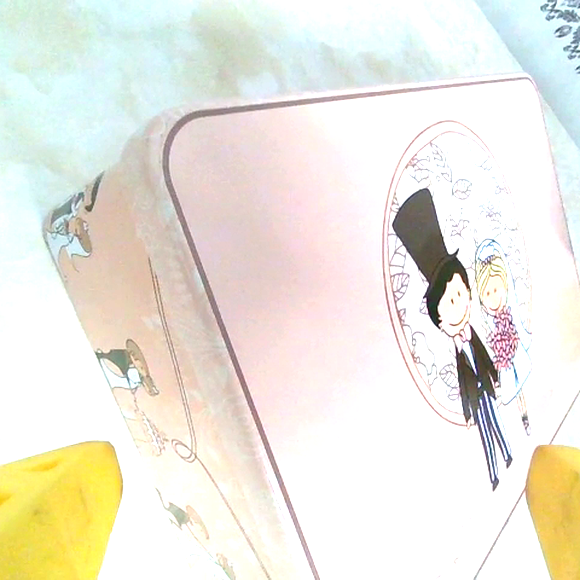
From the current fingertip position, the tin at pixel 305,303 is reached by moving 0 cm to the left, 1 cm up and 4 cm forward.
